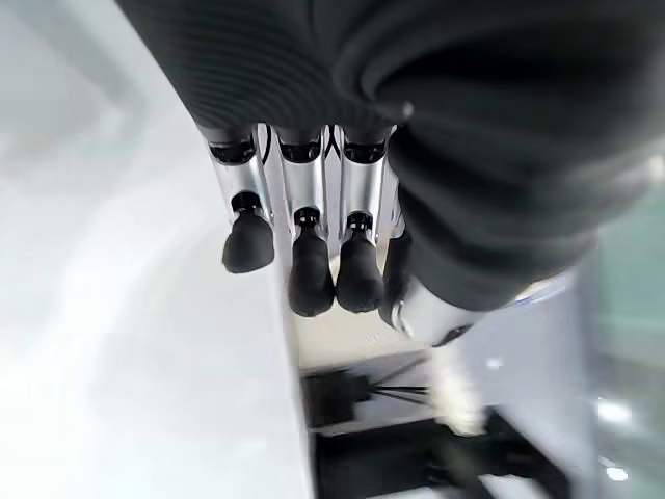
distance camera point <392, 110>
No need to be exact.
0.06 meters.
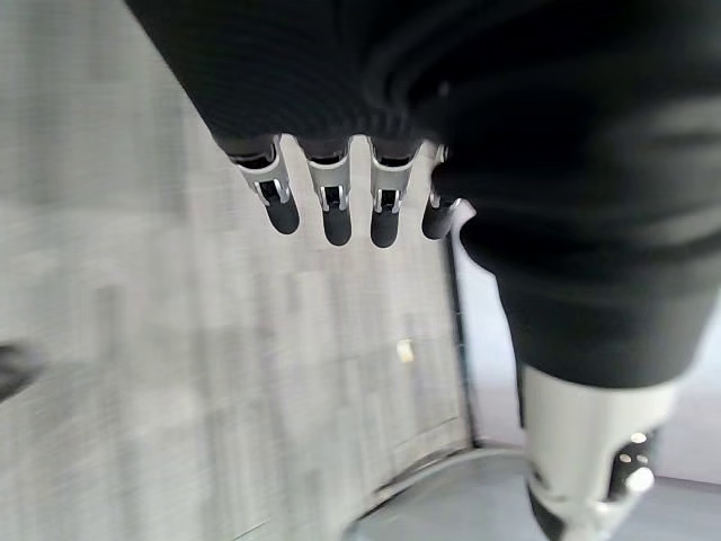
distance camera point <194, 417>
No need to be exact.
0.58 meters.
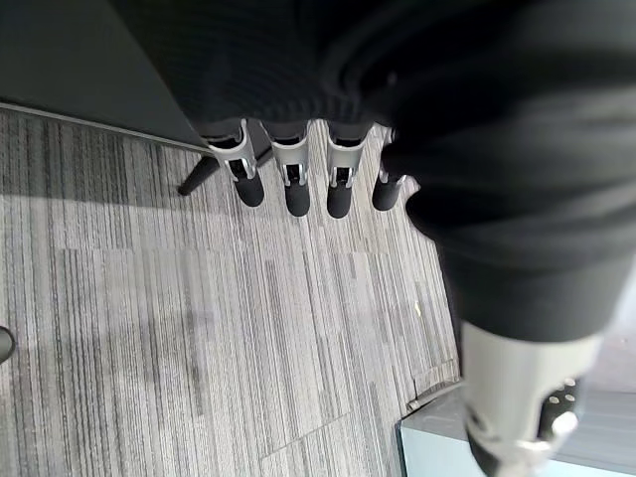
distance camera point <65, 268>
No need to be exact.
0.49 meters.
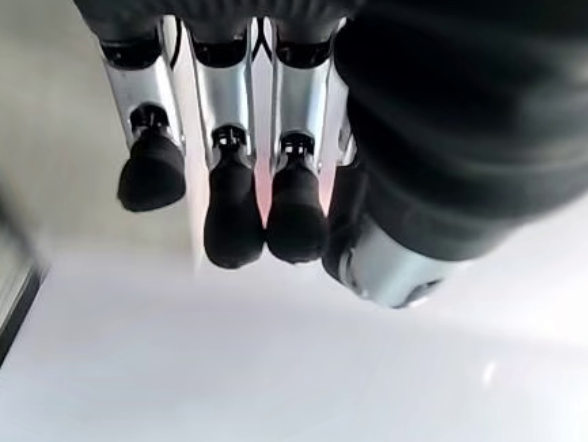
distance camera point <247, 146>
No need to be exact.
0.15 meters.
